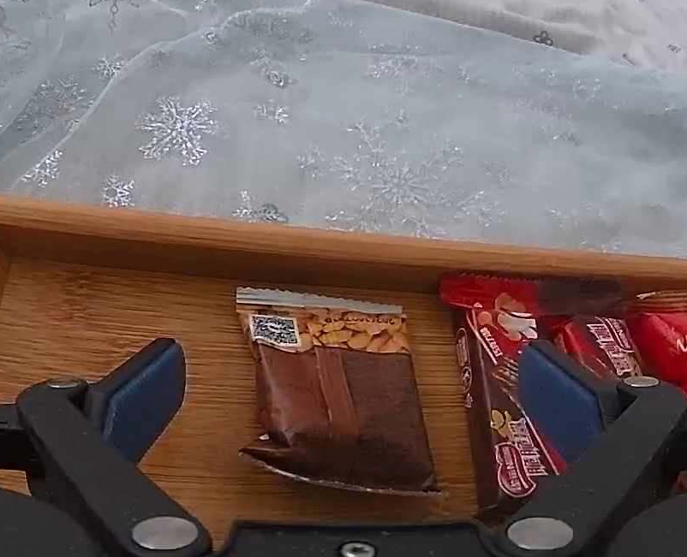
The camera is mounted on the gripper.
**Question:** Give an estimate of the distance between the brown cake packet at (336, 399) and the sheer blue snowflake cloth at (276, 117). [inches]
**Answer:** 5.5 inches

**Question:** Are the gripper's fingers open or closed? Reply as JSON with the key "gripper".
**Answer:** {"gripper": "open"}

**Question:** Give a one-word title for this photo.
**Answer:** Snacks

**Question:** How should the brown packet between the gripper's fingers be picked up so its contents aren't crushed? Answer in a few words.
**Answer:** Grip its sides gently

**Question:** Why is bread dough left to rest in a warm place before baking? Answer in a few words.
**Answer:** So the yeast makes it rise

